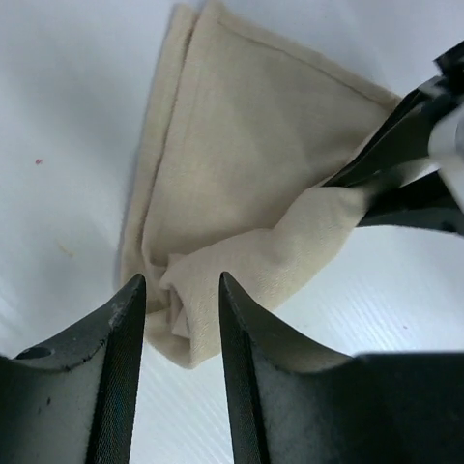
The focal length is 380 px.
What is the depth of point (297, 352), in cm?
7.6
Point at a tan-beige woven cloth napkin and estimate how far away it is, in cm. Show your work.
Location: (253, 118)
Edges: (138, 166), (352, 227)
Size in the image = sqrt((352 - 138)^2 + (227 - 166)^2) = 223 px
Actual size: about 12.8 cm
Distance = focal length * actual size / size in the image = 380 * 12.8 / 223 = 21.8 cm
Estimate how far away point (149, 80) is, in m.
0.211
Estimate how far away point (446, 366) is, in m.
0.033
